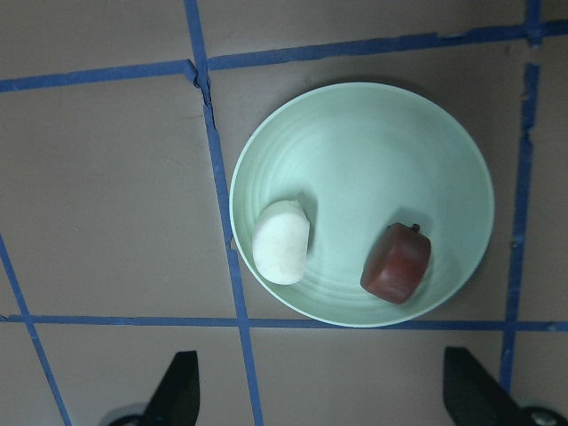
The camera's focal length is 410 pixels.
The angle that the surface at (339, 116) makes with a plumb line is 68 degrees.
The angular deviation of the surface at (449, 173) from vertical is 65 degrees.
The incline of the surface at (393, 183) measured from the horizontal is 1 degree.
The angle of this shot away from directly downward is 23 degrees.
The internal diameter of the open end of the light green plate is 19 centimetres.
